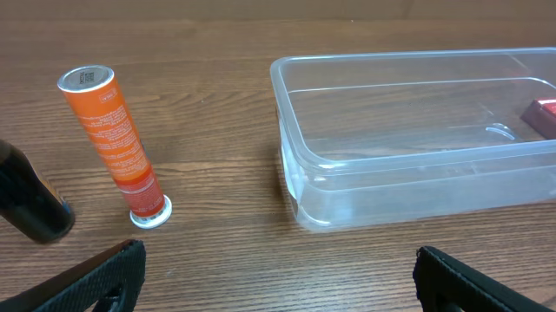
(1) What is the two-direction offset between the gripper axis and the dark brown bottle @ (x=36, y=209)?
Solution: left 17.5 centimeters; down 5.0 centimeters
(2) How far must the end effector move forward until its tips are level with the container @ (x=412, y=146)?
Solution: 22.5 centimeters
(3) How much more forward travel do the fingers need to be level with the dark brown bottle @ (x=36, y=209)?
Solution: 9.3 centimeters
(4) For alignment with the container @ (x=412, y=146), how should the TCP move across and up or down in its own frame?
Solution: right 15.2 centimeters; down 5.9 centimeters
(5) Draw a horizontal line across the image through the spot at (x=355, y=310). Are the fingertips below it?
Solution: no
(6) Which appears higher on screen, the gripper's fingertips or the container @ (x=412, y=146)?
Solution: the container @ (x=412, y=146)
